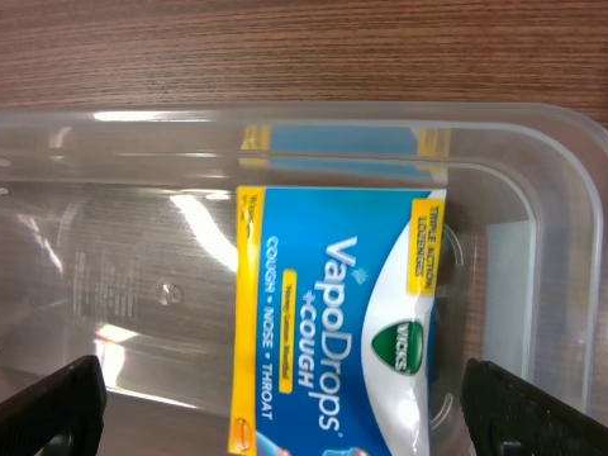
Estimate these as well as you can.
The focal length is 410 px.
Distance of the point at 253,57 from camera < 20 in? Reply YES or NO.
YES

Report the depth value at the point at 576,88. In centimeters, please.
16.8 cm

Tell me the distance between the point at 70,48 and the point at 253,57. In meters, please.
0.115 m

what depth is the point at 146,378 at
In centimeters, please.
21.4 cm

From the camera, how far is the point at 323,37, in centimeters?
19.5 cm

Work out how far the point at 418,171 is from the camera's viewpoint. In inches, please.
7.2 in

